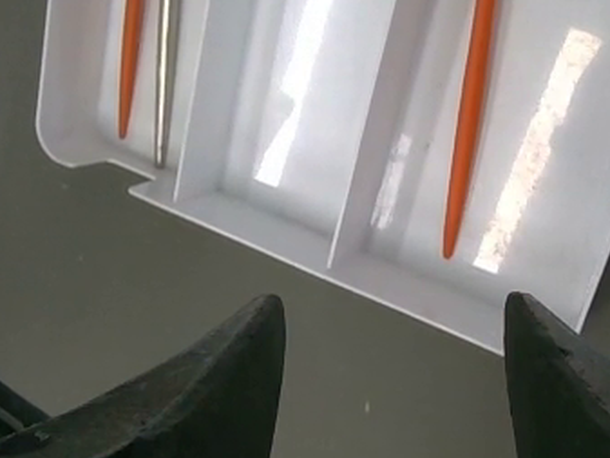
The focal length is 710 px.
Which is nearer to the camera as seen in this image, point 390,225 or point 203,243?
point 390,225

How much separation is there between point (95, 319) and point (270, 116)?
6.59 inches

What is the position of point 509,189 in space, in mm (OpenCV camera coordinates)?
(83, -16, 281)

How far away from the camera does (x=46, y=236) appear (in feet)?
1.383

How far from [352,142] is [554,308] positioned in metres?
0.112

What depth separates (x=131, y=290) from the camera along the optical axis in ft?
1.309

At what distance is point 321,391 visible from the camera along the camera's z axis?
1.156 feet

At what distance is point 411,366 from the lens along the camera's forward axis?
325 millimetres

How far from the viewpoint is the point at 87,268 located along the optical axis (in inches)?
16.20

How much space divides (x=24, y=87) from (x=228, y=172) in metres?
0.137

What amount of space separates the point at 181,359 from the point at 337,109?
21.7cm

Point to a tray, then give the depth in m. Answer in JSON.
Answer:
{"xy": [408, 272], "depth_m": 0.311}

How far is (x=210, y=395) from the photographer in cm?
9.5

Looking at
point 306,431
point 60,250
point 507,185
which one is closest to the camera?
point 507,185

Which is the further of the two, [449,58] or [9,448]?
[449,58]

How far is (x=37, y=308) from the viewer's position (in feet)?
1.436

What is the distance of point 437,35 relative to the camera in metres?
0.282

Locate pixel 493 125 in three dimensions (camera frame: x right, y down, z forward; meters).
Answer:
(0.076, -0.042, 0.278)
